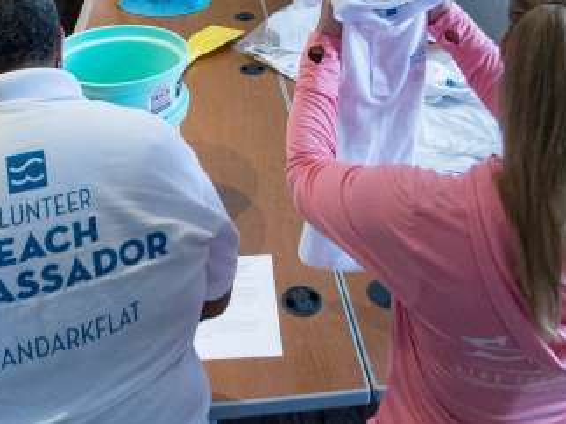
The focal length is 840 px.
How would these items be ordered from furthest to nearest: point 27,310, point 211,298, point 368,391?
point 368,391
point 211,298
point 27,310

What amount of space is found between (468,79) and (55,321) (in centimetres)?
92

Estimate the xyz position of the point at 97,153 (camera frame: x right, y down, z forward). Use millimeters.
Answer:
(-203, -64, 900)

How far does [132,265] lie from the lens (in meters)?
0.94

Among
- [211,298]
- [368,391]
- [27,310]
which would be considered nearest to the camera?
[27,310]

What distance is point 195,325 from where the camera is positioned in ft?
3.48

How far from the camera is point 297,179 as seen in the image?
1.15 meters

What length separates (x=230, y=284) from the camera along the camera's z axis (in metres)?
1.14

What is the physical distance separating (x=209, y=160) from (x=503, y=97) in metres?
1.11

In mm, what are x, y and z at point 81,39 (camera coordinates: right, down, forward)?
(-458, -391, 1849)

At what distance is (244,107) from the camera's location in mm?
2213

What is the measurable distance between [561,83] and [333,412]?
1.65 m

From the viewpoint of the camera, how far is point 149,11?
9.20ft

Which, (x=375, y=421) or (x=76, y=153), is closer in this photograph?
(x=76, y=153)

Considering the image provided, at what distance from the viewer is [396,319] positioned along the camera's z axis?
1171 mm

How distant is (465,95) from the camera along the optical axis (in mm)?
2245

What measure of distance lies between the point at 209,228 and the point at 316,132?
0.27m

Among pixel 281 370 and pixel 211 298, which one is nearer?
pixel 211 298

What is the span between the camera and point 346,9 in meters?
1.31

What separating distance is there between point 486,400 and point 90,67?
3.95 ft

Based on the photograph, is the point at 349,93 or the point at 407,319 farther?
the point at 349,93

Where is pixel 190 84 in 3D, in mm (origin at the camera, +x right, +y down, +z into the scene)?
(-262, -356, 2315)

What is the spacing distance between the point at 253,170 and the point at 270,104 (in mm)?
367
